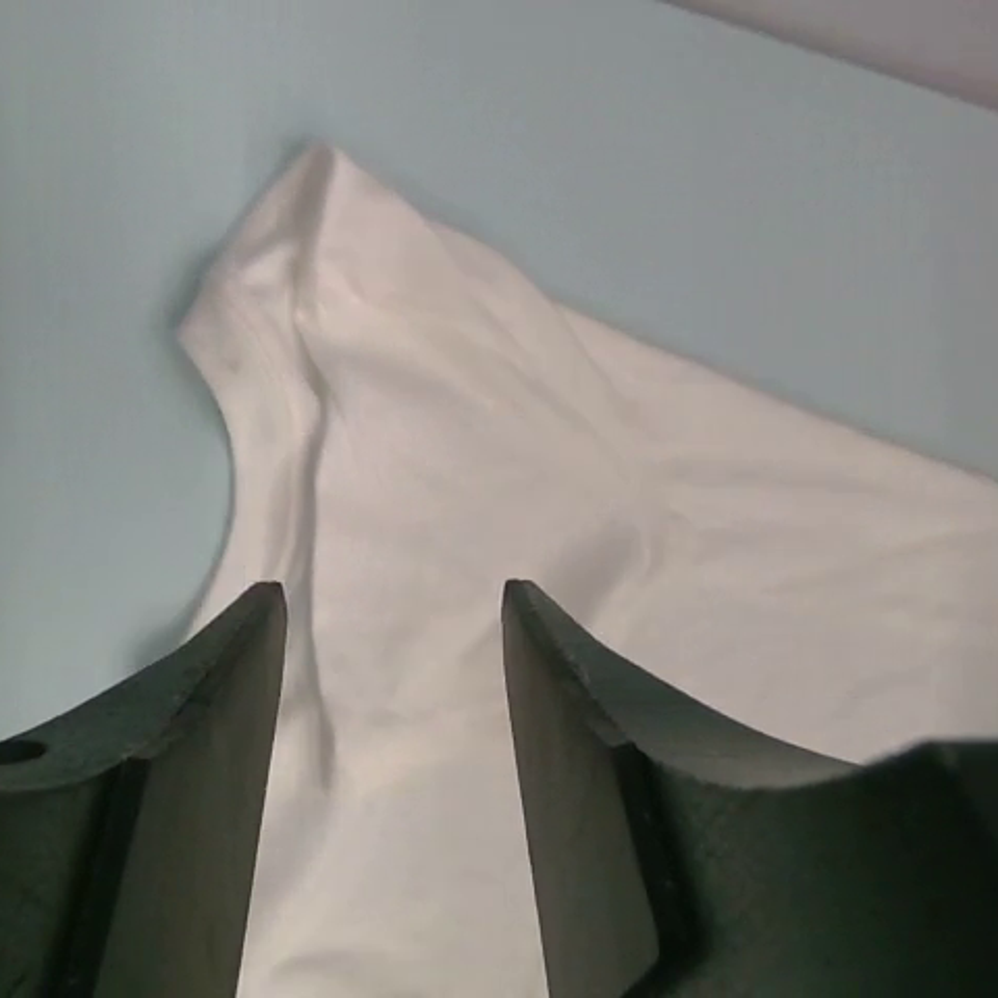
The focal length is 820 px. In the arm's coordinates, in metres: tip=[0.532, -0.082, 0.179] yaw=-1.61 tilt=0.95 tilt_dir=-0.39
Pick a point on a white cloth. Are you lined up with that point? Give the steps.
White cloth: at (445, 435)
Going straight down, the gripper lands at: (200, 539)
Gap right in the picture ≈ 0.099 m
Gap up in the picture ≈ 0.040 m
Picture right, in the arm's axes = (cos(yaw), sin(yaw)) = (cos(-1.61), sin(-1.61)) = (-0.039, -0.999)
Picture up, in the arm's axes = (-sin(yaw), cos(yaw)) = (0.999, -0.039)
Move = gap right × picture right + gap up × picture up = 0.099 × (-0.039, -0.999) + 0.040 × (0.999, -0.039) = (0.036, -0.100) m
Target = tip + move = (0.532, -0.082) + (0.036, -0.100) = (0.568, -0.182) m
Length of the move = √(0.036² + (-0.100)²) = 0.106 m
Lined up (within 0.02 m)? 0.106 ≥ 0.02, so no
